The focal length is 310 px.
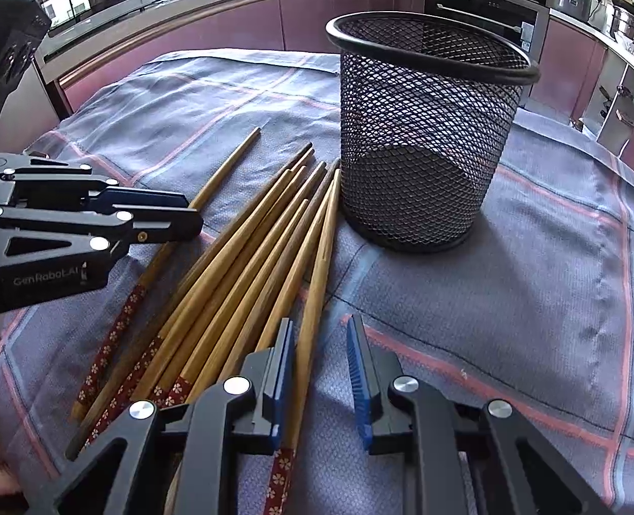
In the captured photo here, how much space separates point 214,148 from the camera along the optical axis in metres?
0.212

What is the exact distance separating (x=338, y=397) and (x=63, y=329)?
0.154 m

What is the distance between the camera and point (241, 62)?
31.1 cm

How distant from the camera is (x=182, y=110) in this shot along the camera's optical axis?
25.4 cm

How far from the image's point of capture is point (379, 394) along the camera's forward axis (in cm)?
8.0

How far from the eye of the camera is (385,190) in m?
0.130

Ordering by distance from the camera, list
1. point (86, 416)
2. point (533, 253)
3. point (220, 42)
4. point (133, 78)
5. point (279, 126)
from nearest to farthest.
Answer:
point (86, 416), point (533, 253), point (279, 126), point (133, 78), point (220, 42)

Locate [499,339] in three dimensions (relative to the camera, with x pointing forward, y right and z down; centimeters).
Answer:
(11.8, 8.1, 3.7)

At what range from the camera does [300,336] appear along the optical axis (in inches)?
4.86

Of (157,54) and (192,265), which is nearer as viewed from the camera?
(192,265)

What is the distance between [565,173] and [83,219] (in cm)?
30.1

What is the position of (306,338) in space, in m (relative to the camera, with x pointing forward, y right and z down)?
(0.123, -0.004, 0.032)

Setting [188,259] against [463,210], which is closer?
[463,210]

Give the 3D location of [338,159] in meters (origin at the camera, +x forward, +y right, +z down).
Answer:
(0.192, 0.013, -0.062)

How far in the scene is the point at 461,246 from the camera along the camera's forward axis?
0.150 m

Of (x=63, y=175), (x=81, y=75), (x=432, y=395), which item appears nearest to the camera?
(x=432, y=395)

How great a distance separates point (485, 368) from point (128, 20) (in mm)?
815

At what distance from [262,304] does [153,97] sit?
0.971 ft

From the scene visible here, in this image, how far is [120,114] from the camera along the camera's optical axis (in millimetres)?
270

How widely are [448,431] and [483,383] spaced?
0.195ft

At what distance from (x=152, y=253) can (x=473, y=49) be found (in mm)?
203

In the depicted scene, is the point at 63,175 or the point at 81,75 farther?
the point at 81,75

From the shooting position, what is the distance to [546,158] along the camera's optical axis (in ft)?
0.618
